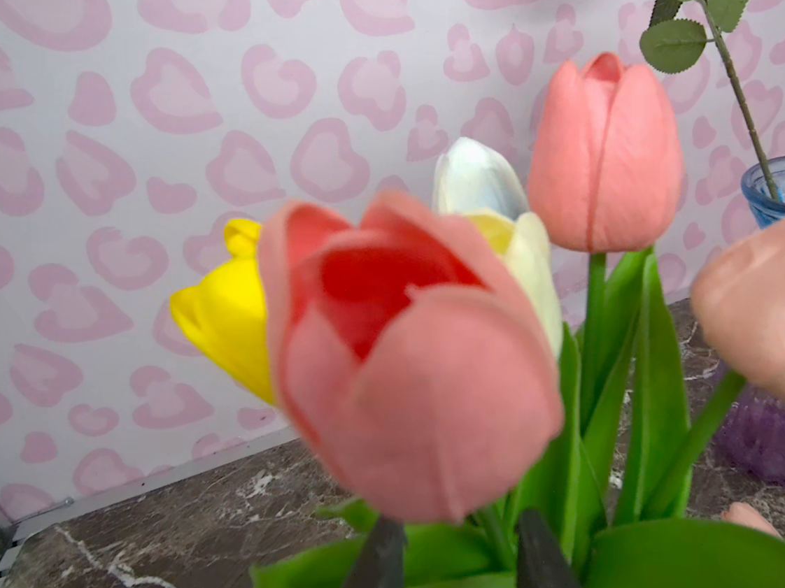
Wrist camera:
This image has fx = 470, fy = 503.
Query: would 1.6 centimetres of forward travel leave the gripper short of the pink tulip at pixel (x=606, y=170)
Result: Yes
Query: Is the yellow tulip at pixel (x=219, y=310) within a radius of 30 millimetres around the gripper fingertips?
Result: No
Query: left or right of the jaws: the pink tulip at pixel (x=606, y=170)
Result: Right
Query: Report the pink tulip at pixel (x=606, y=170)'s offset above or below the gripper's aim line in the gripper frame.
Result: Up: 6.0 centimetres
